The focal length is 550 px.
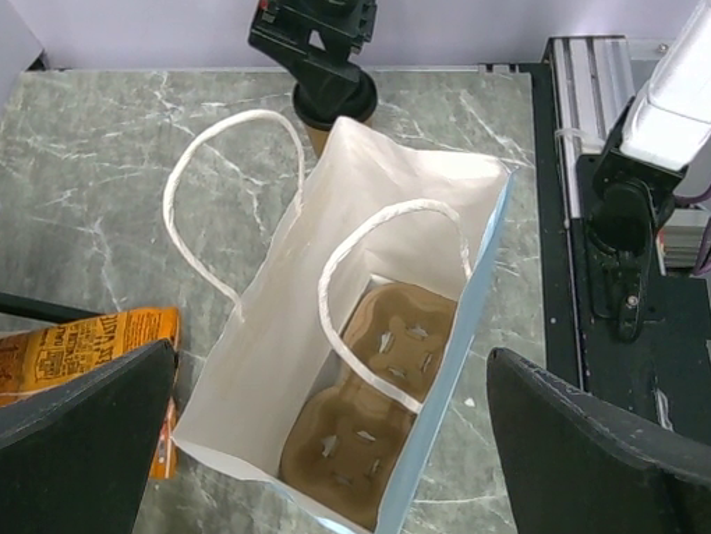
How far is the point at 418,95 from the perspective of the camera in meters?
0.698

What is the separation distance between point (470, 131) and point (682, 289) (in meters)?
0.290

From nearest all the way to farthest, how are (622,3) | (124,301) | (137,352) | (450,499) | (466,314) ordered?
1. (137,352)
2. (466,314)
3. (450,499)
4. (124,301)
5. (622,3)

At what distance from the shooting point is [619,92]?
672mm

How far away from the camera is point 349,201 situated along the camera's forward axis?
375 mm

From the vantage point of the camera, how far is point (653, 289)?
0.545 meters

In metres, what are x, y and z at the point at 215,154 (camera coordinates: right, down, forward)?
(-0.174, -0.139, 0.681)

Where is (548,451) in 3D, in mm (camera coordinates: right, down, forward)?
(37, 35, 102)

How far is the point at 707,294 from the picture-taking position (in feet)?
1.776

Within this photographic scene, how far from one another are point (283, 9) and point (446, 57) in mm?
369

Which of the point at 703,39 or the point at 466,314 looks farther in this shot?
the point at 703,39

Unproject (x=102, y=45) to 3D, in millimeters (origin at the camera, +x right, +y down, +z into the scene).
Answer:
(-363, -317, 788)

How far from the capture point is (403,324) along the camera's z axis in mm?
533

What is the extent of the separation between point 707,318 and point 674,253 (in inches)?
3.06

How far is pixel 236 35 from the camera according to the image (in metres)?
0.756

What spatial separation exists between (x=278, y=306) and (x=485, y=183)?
0.145 meters

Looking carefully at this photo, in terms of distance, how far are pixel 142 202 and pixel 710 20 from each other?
573 millimetres

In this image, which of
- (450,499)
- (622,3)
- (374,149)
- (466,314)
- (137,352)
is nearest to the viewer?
(137,352)

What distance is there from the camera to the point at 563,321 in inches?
21.57

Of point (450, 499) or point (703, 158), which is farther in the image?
point (703, 158)

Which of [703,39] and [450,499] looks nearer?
[703,39]

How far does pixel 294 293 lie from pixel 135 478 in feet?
0.790

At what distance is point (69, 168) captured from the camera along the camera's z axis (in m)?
0.690
